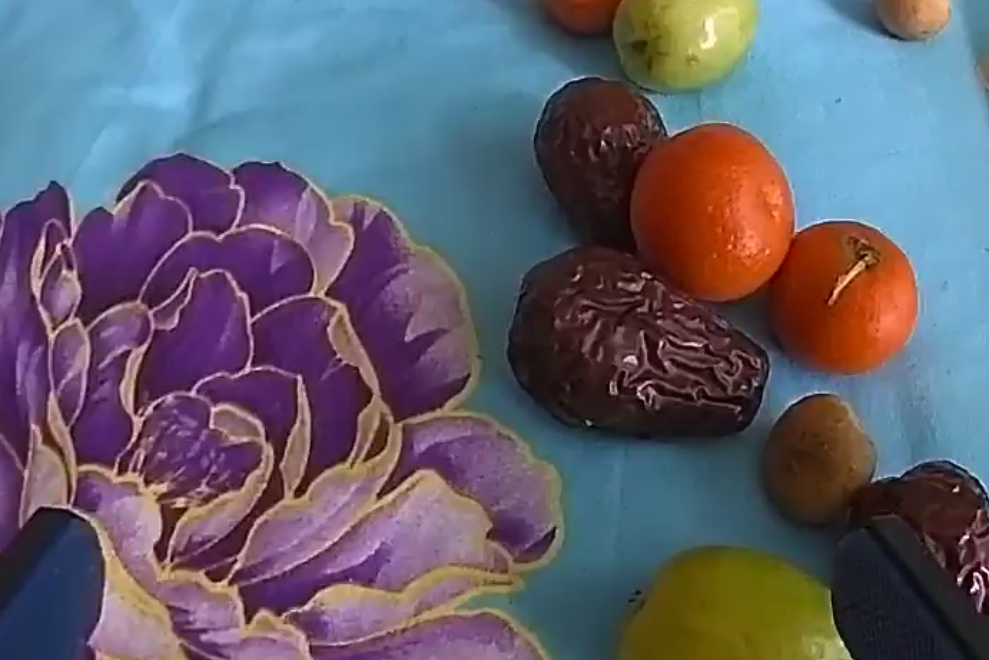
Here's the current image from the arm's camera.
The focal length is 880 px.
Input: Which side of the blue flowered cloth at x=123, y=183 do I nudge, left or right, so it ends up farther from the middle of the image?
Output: right
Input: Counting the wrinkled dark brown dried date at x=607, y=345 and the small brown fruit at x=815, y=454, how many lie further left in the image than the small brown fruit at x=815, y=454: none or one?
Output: one
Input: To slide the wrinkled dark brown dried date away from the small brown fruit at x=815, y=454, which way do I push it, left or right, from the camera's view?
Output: left
